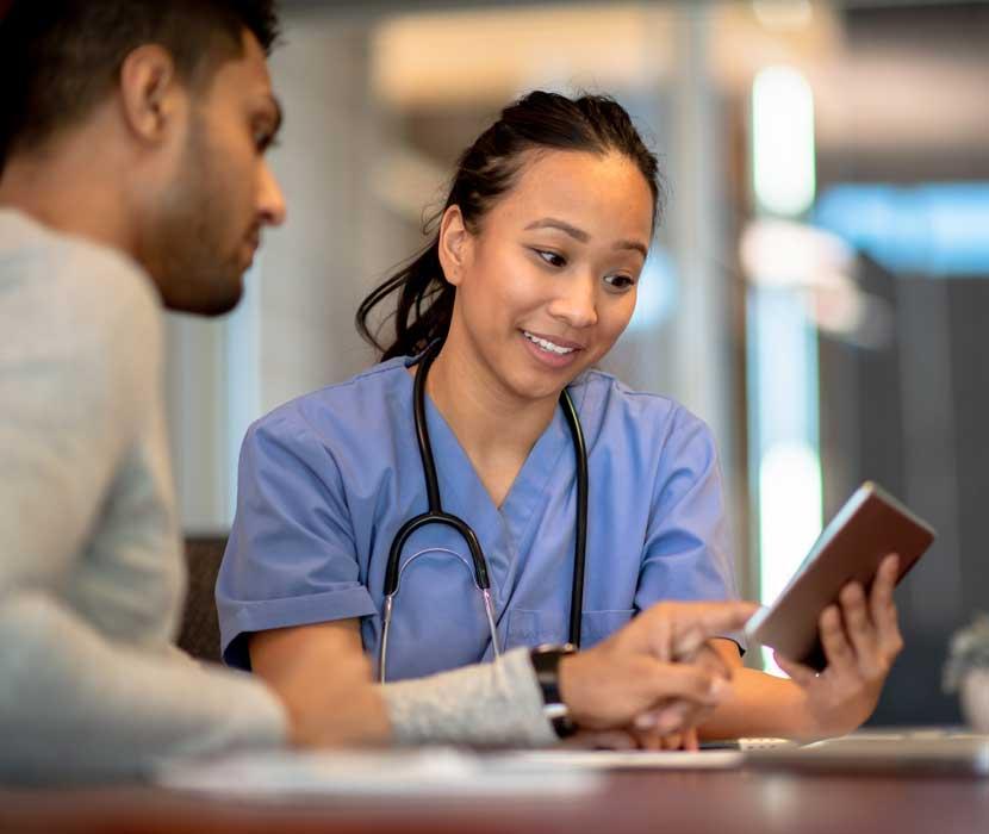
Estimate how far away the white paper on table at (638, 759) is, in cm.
166.9
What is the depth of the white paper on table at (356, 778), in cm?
142.8
